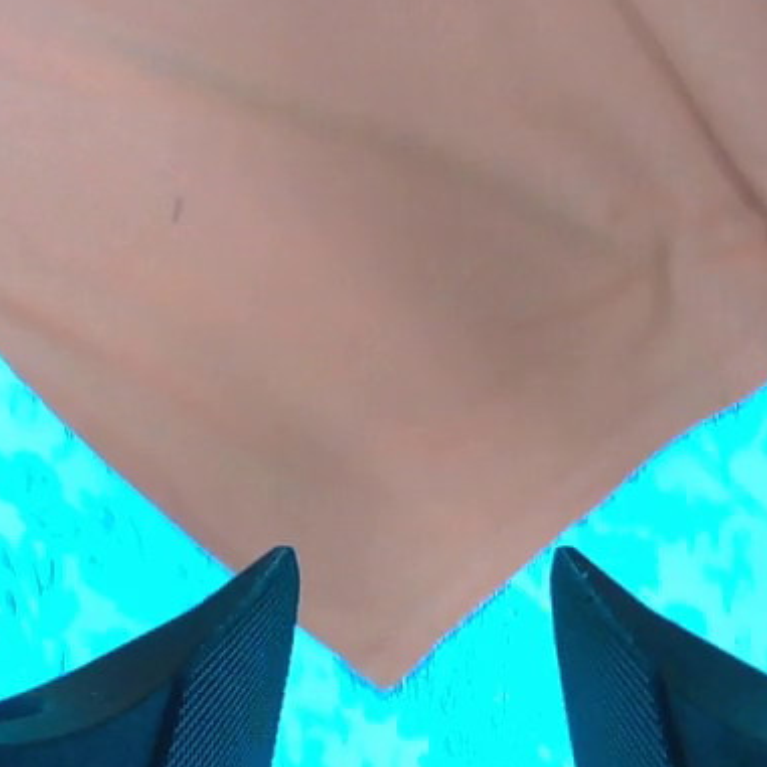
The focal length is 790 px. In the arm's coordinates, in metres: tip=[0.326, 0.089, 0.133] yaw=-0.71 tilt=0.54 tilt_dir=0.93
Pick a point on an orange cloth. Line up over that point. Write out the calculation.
Orange cloth: pixel (373, 258)
Spot straight below the gripper: (442, 398)
Error right in the picture ≈ -0.022 m
Error up in the picture ≈ 0.046 m
Picture right, in the arm's axes = (cos(yaw), sin(yaw)) = (cos(-0.71), sin(-0.71)) = (0.758, -0.652)
Picture up, in the arm's axes = (-sin(yaw), cos(yaw)) = (0.652, 0.758)
Move = error right × picture right + error up × picture up = -0.022 × (0.758, -0.652) + 0.046 × (0.652, 0.758) = (0.013, 0.049) m
New position = tip + move = (0.326, 0.089) + (0.013, 0.049) = (0.339, 0.138) m
Length of the move = √(0.013² + 0.049²) = 0.051 m
Lined up already (within 0.02 m)? 0.051 ≥ 0.02, so no
